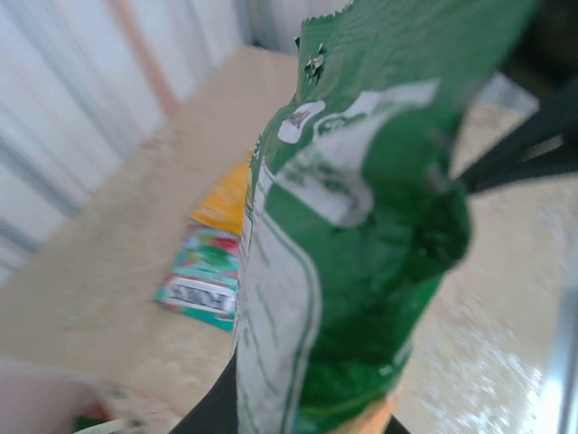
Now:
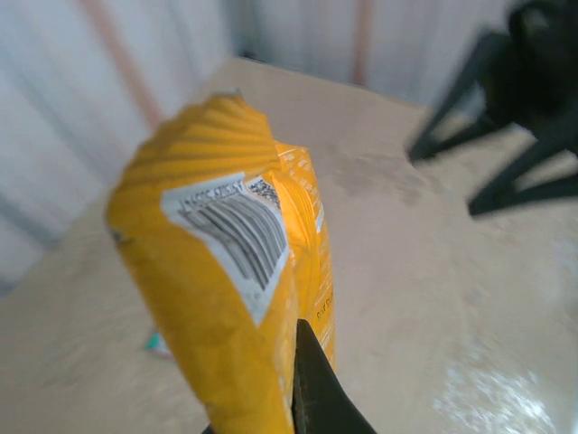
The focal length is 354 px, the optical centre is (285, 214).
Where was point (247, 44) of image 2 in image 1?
[257, 33]
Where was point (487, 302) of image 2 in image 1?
[471, 266]
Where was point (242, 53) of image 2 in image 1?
[252, 42]
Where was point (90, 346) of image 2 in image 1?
[105, 298]
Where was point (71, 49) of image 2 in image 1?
[94, 32]
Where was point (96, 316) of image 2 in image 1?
[110, 273]
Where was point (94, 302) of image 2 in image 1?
[109, 261]
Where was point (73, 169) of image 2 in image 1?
[94, 143]
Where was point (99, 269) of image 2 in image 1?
[115, 233]
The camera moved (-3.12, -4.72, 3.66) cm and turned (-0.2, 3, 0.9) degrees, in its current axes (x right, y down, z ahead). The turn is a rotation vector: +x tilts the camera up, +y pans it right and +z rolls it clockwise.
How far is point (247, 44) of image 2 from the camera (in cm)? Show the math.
Match in image 1: (257, 33)
Lens distortion: small
Without the rotation = (257, 33) rotated by (0.2, -3, -0.9) degrees = (235, 31)
Parallax in y = 31 - 44 = -13 px
Pixels from centre = 31 - 214 = -183 px
Depth = (focal length * move down - pixels from centre * move ahead) / parallax = (354 * (-4.72) - (-183) * 3.66) / (-13) = (-1670.88 - (-669.78)) / (-13) = -1001.1 / (-13) = 77.0 cm
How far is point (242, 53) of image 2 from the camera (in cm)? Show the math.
Match in image 1: (252, 42)
Lens distortion: small
Without the rotation = (252, 42) rotated by (0.2, -3, -0.9) degrees = (230, 40)
Parallax in y = 40 - 53 = -13 px
Pixels from centre = 40 - 214 = -174 px
Depth = (focal length * move down - pixels from centre * move ahead) / parallax = (354 * (-4.72) - (-174) * 3.66) / (-13) = (-1670.88 - (-636.84)) / (-13) = -1034.04 / (-13) = 79.5 cm
